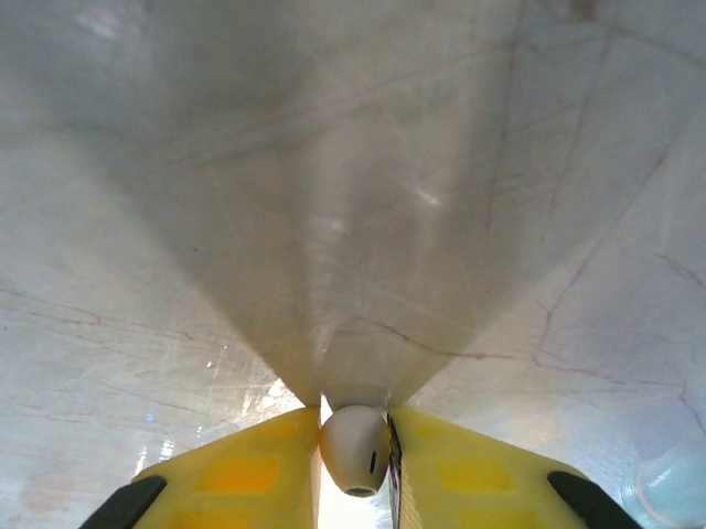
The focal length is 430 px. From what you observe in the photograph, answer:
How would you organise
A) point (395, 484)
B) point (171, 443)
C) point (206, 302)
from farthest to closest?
1. point (171, 443)
2. point (395, 484)
3. point (206, 302)

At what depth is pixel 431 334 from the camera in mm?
67

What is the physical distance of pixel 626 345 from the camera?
0.233ft

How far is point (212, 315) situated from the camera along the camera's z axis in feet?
0.205

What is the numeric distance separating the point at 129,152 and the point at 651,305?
0.070 m

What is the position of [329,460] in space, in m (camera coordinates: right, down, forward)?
(-0.004, 0.038, 0.085)

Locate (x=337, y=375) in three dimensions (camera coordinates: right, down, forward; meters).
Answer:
(-0.002, 0.020, 0.078)

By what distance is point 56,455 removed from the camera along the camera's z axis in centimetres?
11.6

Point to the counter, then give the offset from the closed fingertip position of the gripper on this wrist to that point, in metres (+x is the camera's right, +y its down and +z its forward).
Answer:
(331, 165), offset (-0.003, -0.045, -0.051)

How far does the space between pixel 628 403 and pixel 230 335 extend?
0.084 metres

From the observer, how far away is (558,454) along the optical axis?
12.0 cm

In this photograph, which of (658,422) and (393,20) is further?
(658,422)

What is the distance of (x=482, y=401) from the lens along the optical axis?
8.9 cm

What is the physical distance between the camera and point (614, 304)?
0.061 m

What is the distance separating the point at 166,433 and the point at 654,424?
4.57 inches

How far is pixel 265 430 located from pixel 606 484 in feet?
0.442

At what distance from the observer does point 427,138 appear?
0.040 metres

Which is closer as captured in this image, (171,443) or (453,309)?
(453,309)
